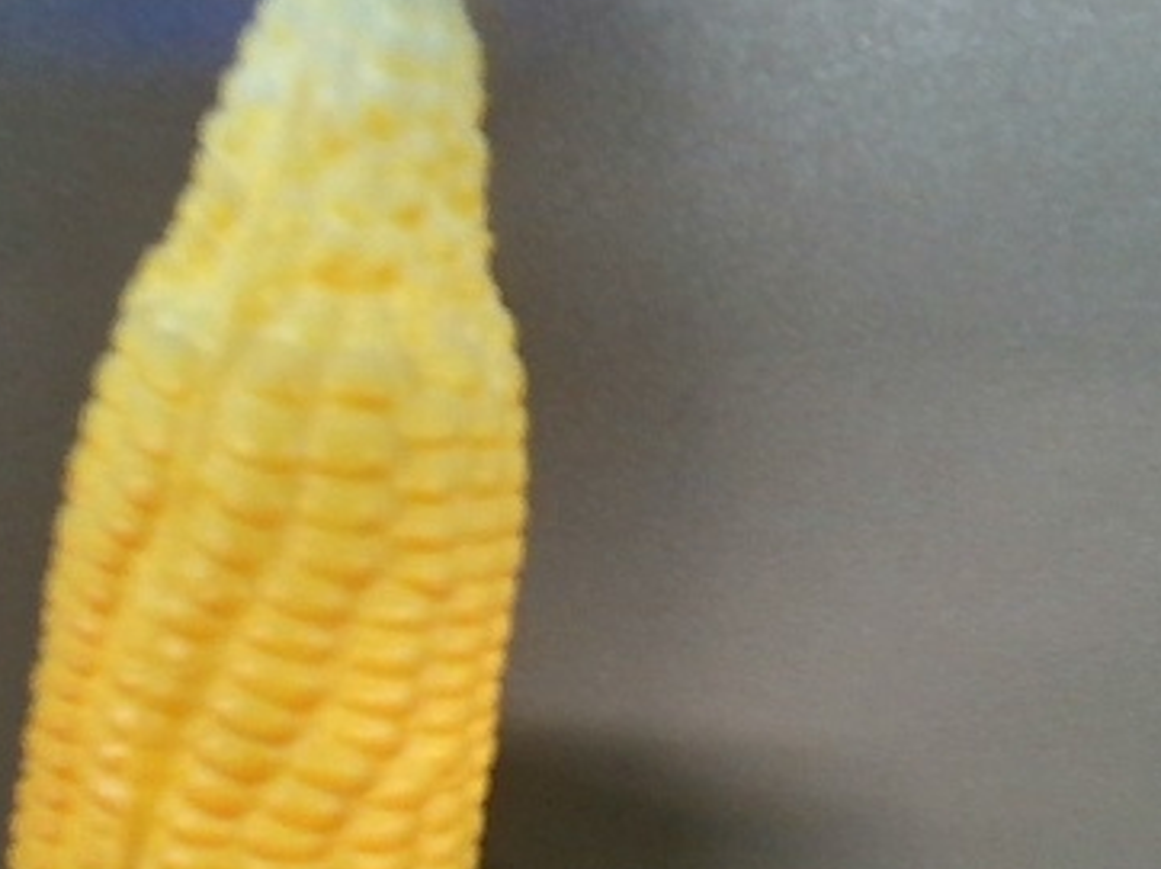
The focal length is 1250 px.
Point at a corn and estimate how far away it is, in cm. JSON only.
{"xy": [293, 517], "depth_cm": 9.2}
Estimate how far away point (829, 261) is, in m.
0.123
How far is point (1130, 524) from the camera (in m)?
0.133
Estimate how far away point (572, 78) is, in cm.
11.7
